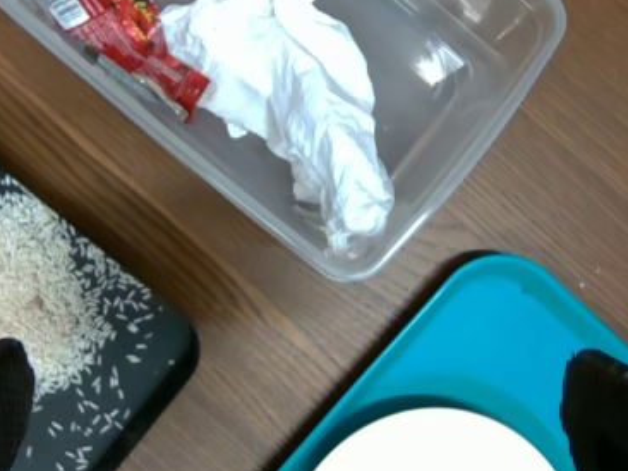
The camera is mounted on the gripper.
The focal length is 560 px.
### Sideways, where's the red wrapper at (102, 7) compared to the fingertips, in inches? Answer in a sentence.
Measured sideways from the fingers, the position of the red wrapper at (102, 7) is 4.9 inches to the left.

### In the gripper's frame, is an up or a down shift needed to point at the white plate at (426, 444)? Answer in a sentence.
For pointing at the white plate at (426, 444), the required vertical shift in the gripper's own frame is down.

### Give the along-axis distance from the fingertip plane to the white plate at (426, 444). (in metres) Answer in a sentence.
The approach-axis offset between the TCP and the white plate at (426, 444) is 0.175 metres.

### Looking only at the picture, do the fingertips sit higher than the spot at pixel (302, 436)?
Yes.

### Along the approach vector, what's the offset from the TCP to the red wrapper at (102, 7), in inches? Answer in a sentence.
The remaining forward travel before the fingers are even with the red wrapper at (102, 7) is 11.3 inches.

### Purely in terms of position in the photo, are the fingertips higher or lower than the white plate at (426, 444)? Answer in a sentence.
In the photo, the fingertips appear higher than the white plate at (426, 444).

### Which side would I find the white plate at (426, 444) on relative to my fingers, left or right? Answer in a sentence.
Aligning the TCP with the white plate at (426, 444) requires a shift to the right.

